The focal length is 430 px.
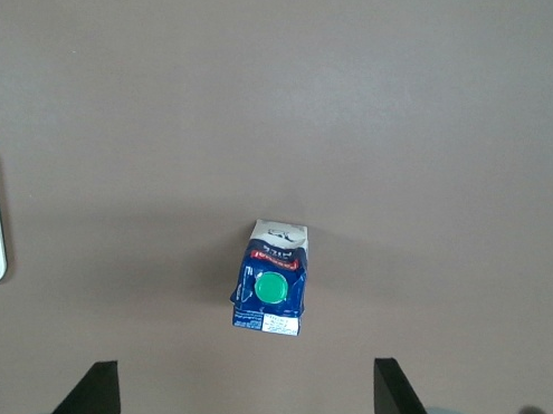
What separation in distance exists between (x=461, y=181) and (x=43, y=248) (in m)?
0.637

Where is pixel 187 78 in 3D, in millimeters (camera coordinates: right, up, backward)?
(-128, 183, -617)

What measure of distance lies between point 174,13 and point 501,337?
2.246 ft

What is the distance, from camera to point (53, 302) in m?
0.670

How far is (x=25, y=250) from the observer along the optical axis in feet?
2.159

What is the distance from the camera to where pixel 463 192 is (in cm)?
63.3

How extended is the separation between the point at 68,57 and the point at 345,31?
0.396m

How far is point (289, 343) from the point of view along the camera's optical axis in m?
0.673

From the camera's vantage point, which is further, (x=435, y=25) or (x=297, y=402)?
(x=297, y=402)

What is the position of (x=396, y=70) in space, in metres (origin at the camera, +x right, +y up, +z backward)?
(0.168, 0.192, -0.610)

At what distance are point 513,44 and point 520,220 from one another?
252mm

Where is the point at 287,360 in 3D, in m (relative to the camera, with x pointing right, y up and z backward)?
(0.017, -0.243, -0.677)

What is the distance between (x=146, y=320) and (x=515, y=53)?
2.198 feet

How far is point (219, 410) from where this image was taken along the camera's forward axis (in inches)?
27.25

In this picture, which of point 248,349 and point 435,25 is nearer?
point 435,25

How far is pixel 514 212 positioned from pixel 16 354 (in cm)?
80.4

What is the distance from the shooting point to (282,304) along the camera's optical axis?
1.476 ft

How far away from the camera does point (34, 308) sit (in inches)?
26.45

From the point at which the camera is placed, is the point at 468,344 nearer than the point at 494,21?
No

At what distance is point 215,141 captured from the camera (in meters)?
0.629

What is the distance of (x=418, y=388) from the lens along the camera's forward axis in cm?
68.0
